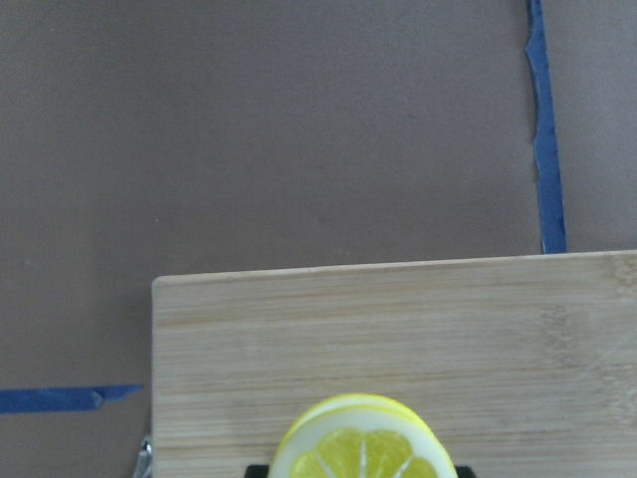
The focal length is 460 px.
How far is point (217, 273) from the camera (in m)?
0.186
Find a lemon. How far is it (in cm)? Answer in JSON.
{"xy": [354, 435], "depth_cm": 13.6}
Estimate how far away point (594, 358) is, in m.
0.172
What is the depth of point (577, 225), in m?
0.195
